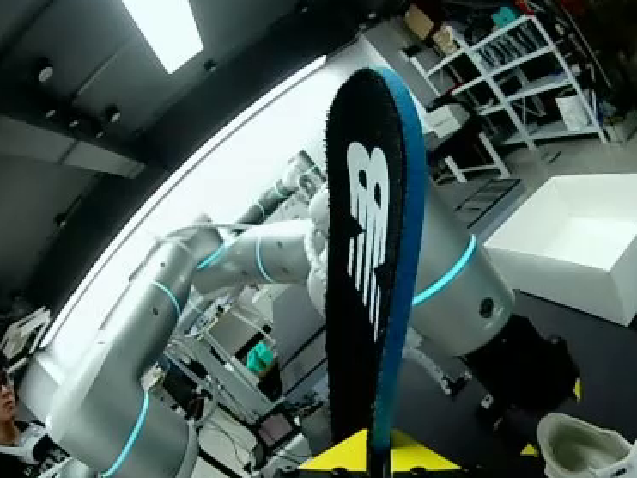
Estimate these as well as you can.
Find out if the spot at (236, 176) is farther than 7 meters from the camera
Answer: no
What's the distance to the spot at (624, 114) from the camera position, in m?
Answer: The camera is separated from the spot at (624, 114) by 2.28 meters.
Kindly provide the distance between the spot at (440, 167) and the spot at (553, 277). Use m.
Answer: Measured point to point, the spot at (440, 167) and the spot at (553, 277) are 3.58 meters apart.
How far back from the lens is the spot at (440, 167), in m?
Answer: From the lens, the spot at (440, 167) is about 3.93 meters away.
